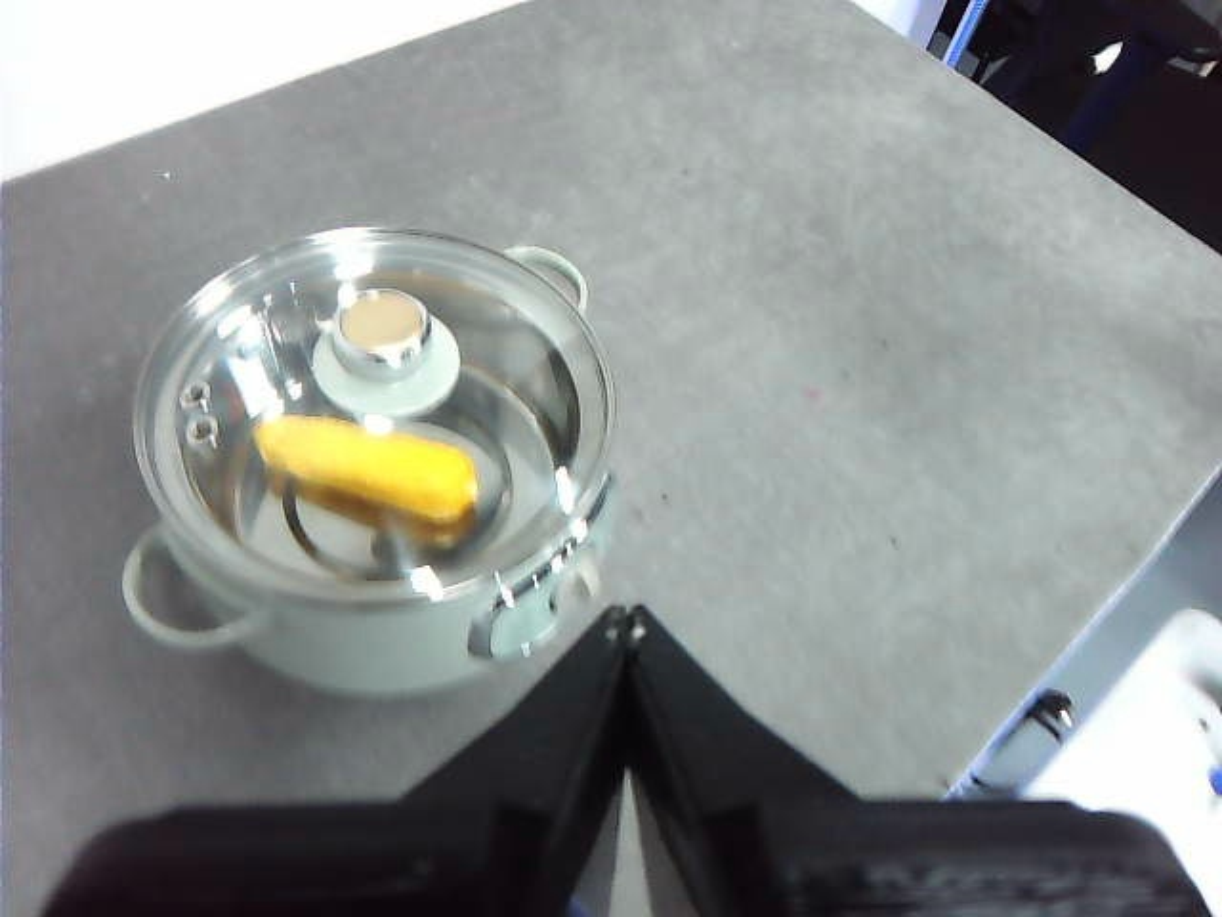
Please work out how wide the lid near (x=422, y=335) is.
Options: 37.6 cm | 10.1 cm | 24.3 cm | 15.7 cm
24.3 cm
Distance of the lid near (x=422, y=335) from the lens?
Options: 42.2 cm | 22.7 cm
42.2 cm
